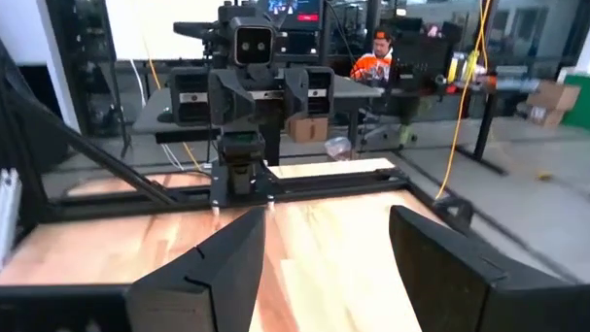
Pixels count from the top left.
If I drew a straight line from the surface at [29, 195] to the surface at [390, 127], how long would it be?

325.5 centimeters.

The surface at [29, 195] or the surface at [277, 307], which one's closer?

The surface at [277, 307].

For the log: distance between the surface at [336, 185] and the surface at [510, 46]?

476.9 centimeters.

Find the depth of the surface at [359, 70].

302.6 centimeters.

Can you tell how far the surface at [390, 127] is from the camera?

338.8 centimeters.

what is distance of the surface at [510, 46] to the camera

413.3 centimeters.

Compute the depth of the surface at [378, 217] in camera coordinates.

59.7 centimeters.

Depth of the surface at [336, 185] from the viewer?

68.4 centimeters.

